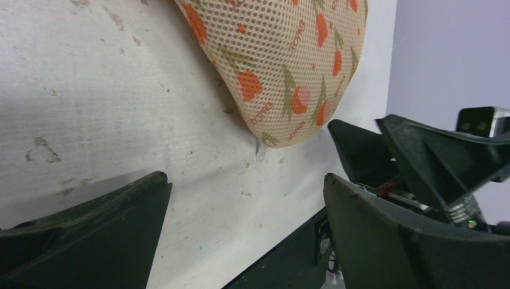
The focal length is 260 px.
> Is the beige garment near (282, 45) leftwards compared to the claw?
No
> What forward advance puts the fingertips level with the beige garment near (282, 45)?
0.07 metres
